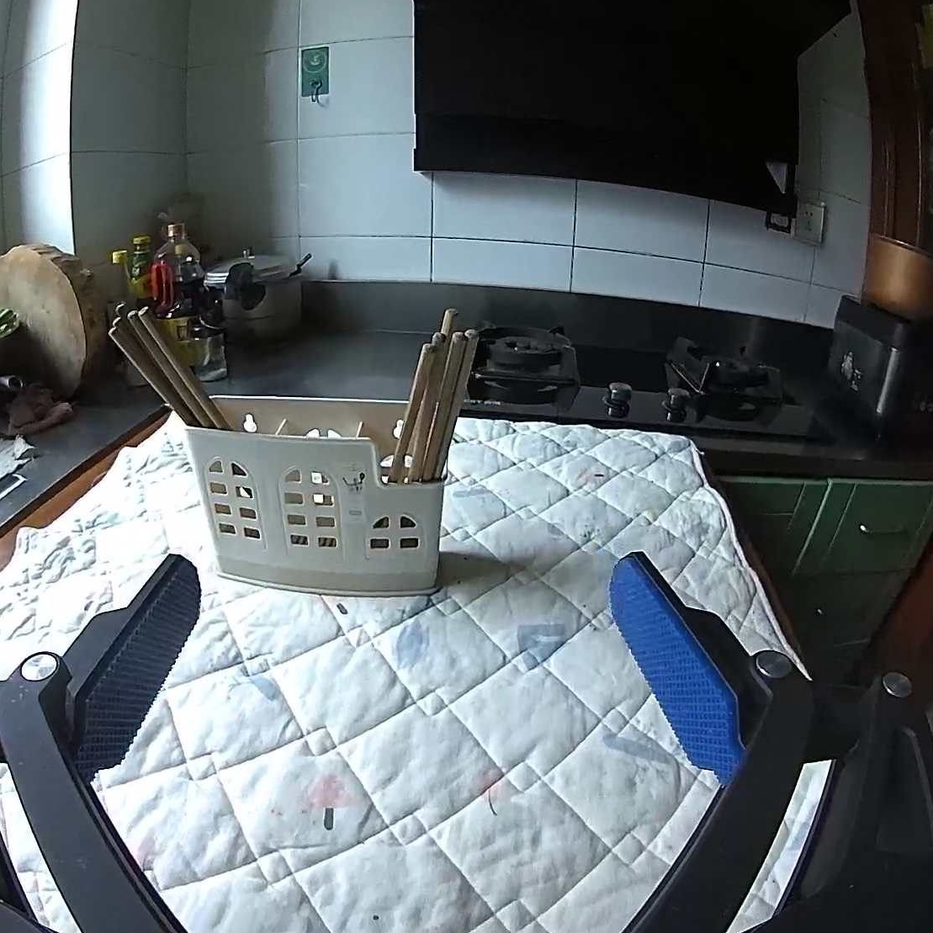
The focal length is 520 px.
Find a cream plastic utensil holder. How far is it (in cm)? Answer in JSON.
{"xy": [302, 508], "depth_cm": 36.3}
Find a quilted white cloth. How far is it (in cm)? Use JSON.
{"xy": [461, 759], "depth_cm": 25.6}
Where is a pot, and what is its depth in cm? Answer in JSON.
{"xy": [260, 288], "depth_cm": 100.8}
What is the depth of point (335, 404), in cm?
39.7
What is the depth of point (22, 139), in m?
0.767
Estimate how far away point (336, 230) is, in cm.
117.1
